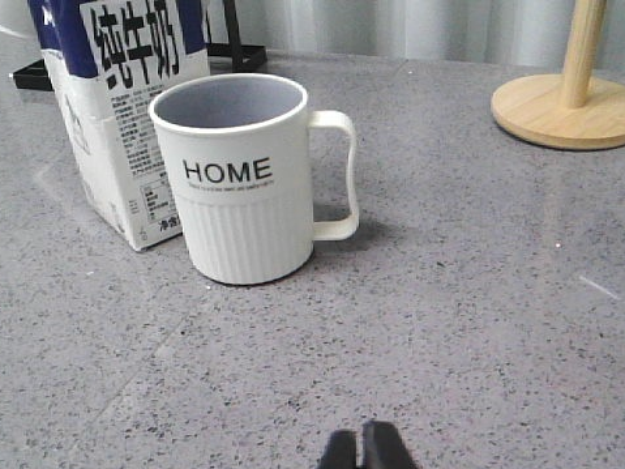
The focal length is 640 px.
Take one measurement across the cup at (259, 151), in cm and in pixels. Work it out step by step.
True size: about 11.1 cm
Edges: (238, 74), (293, 272)
Apparent size = sqrt((293 - 238)^2 + (272 - 74)^2) = 205 px
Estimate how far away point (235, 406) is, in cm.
28.7
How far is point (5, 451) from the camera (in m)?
0.272
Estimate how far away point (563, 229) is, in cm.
39.3
